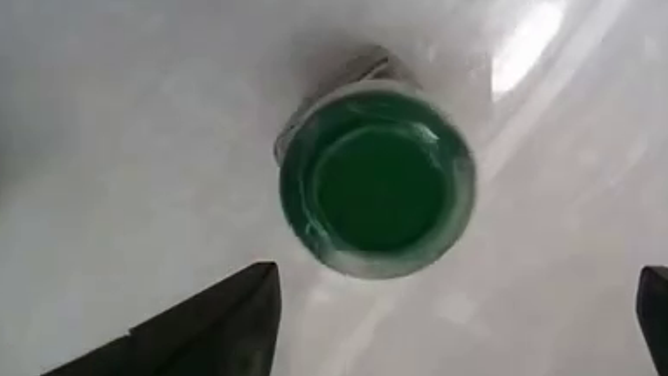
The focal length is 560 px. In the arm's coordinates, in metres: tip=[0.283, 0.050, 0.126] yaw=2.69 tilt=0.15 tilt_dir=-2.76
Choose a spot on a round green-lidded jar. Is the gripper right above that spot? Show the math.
Round green-lidded jar: at (376, 181)
Where the gripper would land: (403, 158)
Offset right in the picture ≈ -0.015 m
Offset up in the picture ≈ 0.014 m, after correcting for the viewing angle (in raw pixels, the point is below the landing spot)
Picture right, in the arm's axes = (cos(yaw), sin(yaw)) = (cos(2.69), sin(2.69)) = (-0.900, 0.436)
Picture up, in the arm's axes = (-sin(yaw), cos(yaw)) = (-0.436, -0.900)
Move = offset right × picture right + offset up × picture up = -0.015 × (-0.900, 0.436) + 0.014 × (-0.436, -0.900) = (0.007, -0.019) m
Target = tip + move = (0.283, 0.050) + (0.007, -0.019) = (0.290, 0.031) m
Length of the move = √(0.007² + (-0.019)²) = 0.02025 m
Lined up (within 0.02 m)? 0.02025 ≥ 0.02, so no
